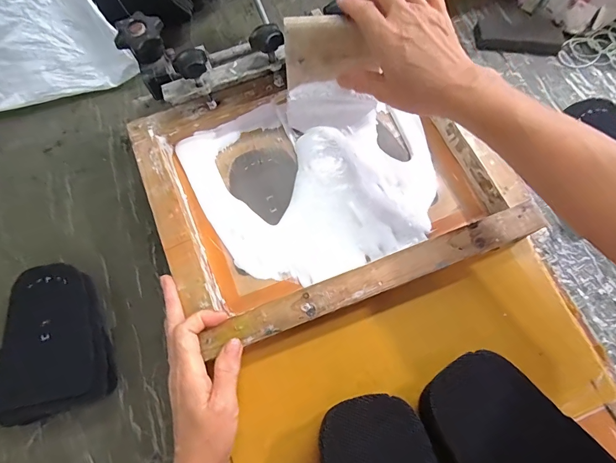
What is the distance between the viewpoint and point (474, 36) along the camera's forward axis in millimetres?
518

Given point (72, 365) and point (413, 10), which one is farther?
point (72, 365)

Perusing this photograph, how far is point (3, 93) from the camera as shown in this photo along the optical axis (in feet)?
1.567

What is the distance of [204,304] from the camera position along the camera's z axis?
13.29 inches

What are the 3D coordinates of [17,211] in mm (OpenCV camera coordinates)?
(-368, -25, 459)

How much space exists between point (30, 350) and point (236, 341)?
22.5 centimetres

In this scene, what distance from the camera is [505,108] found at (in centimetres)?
26.7

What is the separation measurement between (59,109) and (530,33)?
0.670 meters

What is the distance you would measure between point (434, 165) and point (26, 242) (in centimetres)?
49.7

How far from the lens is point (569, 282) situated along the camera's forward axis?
40.1 cm

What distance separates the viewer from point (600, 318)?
385 millimetres

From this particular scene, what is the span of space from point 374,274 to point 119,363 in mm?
294

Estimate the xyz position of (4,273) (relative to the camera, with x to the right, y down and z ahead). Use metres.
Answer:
(-0.364, 0.050, 0.434)

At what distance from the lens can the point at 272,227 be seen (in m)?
0.386

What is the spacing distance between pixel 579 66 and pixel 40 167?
0.740 m

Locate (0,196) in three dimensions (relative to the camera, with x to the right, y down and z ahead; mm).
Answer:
(-398, -45, 469)

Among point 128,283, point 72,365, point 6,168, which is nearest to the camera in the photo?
point 72,365

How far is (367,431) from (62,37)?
1.911ft

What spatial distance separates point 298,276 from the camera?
0.370m

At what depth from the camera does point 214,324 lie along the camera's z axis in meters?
0.324

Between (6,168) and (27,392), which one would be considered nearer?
(27,392)

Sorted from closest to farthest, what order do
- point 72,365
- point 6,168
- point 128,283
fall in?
point 72,365
point 128,283
point 6,168

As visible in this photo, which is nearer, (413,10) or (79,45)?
(413,10)
